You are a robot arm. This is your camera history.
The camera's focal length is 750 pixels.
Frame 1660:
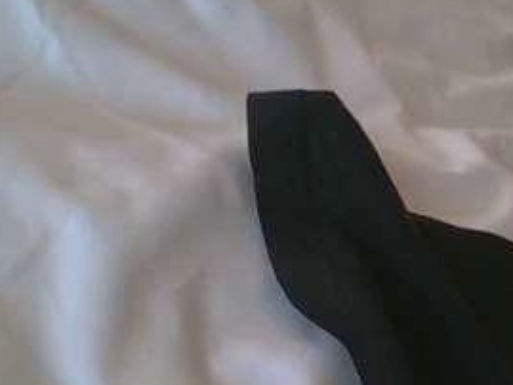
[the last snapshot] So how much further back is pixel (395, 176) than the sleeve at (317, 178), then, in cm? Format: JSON {"estimate_cm": 6.8}
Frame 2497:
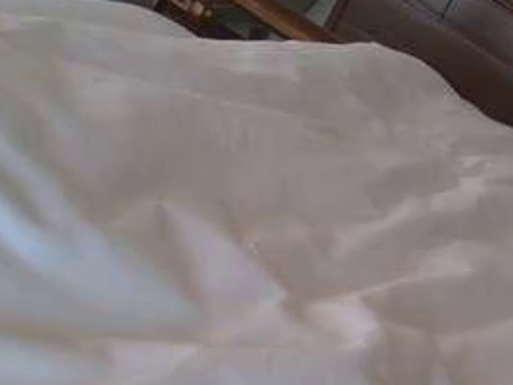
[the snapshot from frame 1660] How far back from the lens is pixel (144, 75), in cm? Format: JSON {"estimate_cm": 31.3}
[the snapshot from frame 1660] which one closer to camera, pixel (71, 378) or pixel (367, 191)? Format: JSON {"estimate": "pixel (71, 378)"}
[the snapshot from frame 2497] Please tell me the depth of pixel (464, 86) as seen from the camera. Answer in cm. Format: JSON {"estimate_cm": 293.6}
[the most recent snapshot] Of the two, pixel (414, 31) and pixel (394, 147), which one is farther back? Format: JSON {"estimate": "pixel (414, 31)"}
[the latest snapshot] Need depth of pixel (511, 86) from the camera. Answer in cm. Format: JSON {"estimate_cm": 286.7}
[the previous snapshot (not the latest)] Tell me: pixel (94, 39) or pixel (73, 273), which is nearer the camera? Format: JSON {"estimate": "pixel (73, 273)"}
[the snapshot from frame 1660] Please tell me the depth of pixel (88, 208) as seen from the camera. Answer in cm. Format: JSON {"estimate_cm": 24.3}
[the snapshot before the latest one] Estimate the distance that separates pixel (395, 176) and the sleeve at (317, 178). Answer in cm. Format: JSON {"estimate_cm": 8.0}
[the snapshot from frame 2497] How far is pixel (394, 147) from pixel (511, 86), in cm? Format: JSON {"estimate_cm": 224.8}
